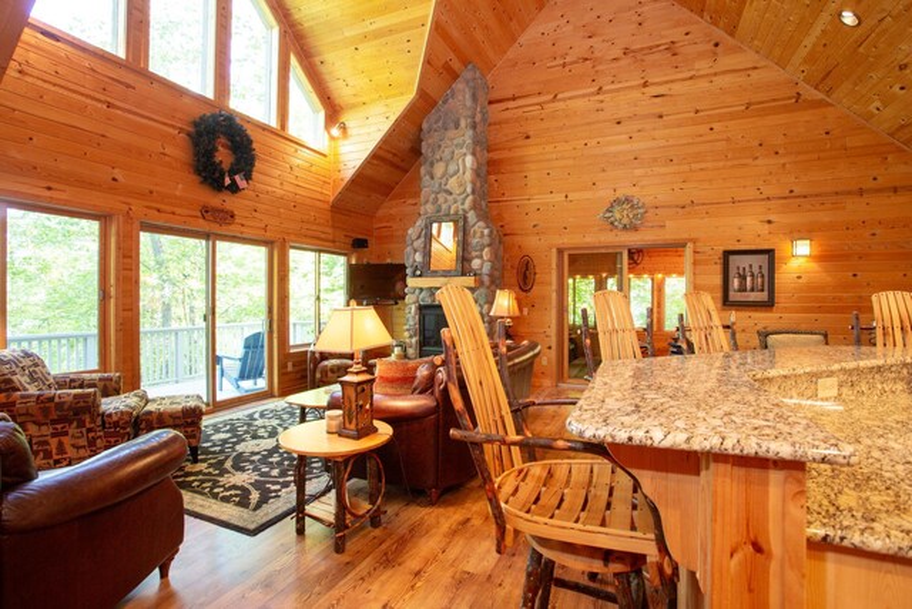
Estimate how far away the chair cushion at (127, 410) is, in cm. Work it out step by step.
Opposite edges: (100, 413), (148, 401)
Physical size: about 35.7 cm
Apparent size = sqrt((148 - 100)^2 + (413 - 401)^2) = 49 px
Focal length: about 480 px
Distance = focal length * physical size / apparent size = 480 * 35.7 / 49 = 349.7 cm
